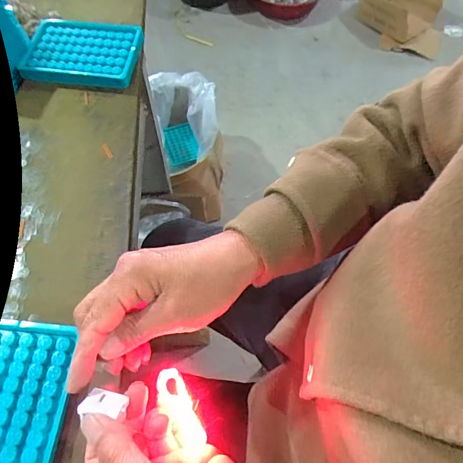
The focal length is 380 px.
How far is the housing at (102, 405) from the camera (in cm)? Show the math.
Opposite edges: (78, 405), (127, 406)
Real size ≈ 3.1 cm
Apparent size = √((127 − 78)² + (406 − 405)²) = 49 px
Depth = focal length × real size / apparent size = 380 × 3.1 / 49 = 24.0 cm
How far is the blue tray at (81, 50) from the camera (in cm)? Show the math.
Opposite edges: (28, 48), (138, 59)
Real size ≈ 13.6 cm
Apparent size = √((138 − 28)² + (59 − 48)²) = 111 px
Depth = focal length × real size / apparent size = 380 × 13.6 / 111 = 46.6 cm
